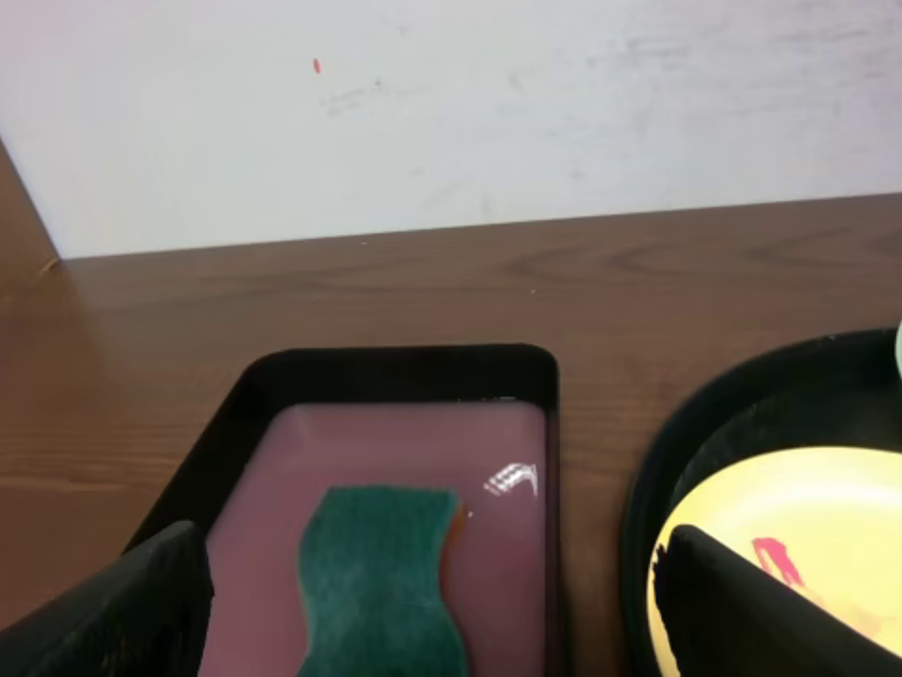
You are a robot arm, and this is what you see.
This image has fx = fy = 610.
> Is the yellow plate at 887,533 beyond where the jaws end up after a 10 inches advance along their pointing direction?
No.
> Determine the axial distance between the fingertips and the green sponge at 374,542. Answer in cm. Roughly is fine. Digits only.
13
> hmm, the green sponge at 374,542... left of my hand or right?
left
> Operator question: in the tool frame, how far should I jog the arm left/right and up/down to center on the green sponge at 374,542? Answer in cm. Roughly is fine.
left by 3, then down by 12
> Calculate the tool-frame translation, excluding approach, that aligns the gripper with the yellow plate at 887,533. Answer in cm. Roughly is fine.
right by 19, then down by 12
